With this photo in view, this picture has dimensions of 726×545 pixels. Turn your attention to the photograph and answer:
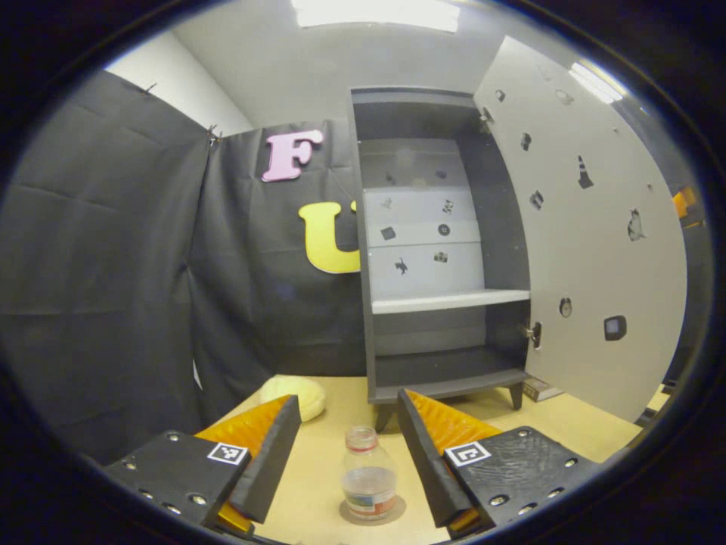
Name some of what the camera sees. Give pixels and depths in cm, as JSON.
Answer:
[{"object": "cabinet", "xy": [441, 243], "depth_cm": 71.7}]

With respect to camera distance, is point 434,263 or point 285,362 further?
point 285,362

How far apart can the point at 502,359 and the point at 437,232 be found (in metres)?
0.47

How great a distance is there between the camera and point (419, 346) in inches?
27.32

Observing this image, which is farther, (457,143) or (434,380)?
(457,143)

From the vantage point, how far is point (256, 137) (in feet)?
3.24

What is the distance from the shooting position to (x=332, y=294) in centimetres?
85.7

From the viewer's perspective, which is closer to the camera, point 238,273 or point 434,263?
point 434,263

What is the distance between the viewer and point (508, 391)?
54.6 centimetres

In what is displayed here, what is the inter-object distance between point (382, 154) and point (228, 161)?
30.51 inches

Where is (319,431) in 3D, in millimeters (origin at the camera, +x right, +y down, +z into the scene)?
(-99, 437, 462)

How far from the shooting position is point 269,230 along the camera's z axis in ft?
2.92

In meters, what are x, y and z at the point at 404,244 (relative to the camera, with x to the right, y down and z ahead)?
(0.126, -0.098, 0.724)

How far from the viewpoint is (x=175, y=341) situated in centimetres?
67.0

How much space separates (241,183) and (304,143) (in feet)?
1.20

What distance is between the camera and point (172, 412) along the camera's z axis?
20.43 inches

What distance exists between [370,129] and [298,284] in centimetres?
67.4

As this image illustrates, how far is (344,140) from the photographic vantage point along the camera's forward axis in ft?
3.26
